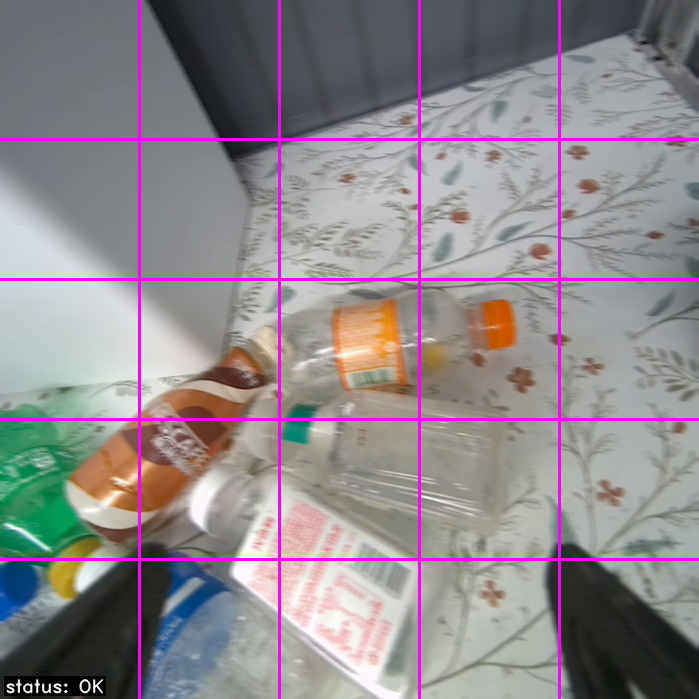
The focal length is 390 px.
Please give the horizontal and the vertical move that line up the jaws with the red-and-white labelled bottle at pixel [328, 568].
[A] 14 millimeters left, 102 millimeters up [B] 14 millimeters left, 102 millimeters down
B
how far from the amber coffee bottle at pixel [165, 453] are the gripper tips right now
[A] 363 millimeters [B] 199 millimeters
B
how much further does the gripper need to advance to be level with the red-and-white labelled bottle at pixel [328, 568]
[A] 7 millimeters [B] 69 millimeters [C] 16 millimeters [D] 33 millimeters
B
